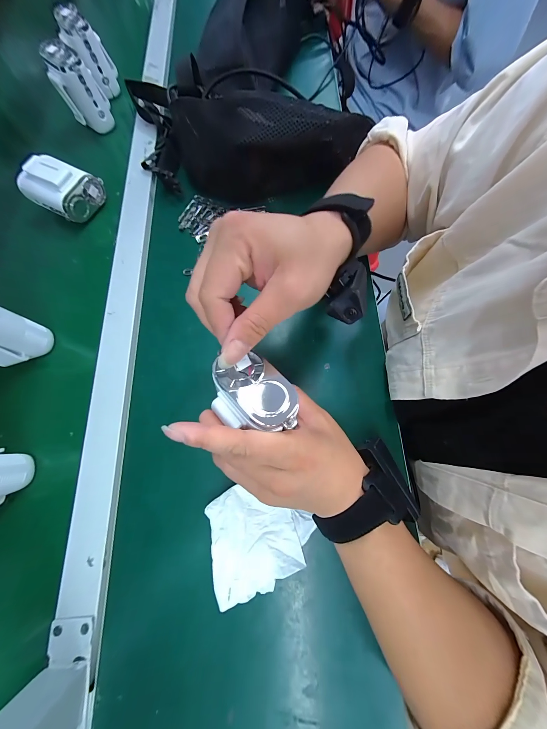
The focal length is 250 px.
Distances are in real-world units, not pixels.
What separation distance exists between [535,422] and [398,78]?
2.661 feet

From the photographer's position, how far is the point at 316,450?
16.0 cm

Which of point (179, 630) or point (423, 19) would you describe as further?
point (423, 19)

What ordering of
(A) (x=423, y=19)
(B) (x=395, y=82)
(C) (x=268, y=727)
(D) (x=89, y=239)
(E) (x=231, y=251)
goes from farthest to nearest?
(B) (x=395, y=82) > (A) (x=423, y=19) > (D) (x=89, y=239) > (C) (x=268, y=727) > (E) (x=231, y=251)

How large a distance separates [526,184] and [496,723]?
0.326 metres

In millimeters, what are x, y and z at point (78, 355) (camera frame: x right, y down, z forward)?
(-277, -13, 356)

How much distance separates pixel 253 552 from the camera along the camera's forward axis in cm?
22.9

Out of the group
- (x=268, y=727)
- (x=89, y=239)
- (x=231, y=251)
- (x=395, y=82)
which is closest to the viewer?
(x=231, y=251)

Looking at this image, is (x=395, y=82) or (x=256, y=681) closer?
(x=256, y=681)

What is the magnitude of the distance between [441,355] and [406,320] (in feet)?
0.149

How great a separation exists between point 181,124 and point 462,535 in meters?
0.573

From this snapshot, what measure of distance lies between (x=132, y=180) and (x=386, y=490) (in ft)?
1.693

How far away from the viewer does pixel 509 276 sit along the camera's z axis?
0.162m

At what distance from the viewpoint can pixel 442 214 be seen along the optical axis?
0.715 ft

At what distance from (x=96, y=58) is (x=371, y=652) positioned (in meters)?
0.854

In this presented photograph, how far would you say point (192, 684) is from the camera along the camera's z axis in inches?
8.64

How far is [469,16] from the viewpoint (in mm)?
409

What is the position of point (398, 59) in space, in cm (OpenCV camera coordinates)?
(27.0, -66.1, 54.4)

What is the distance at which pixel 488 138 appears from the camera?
0.589 feet

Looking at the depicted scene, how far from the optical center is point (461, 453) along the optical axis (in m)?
0.193

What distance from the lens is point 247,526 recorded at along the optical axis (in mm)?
235

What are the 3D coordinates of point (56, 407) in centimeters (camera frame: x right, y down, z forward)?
(-28.9, 5.7, 33.4)

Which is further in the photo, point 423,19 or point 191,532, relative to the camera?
point 423,19
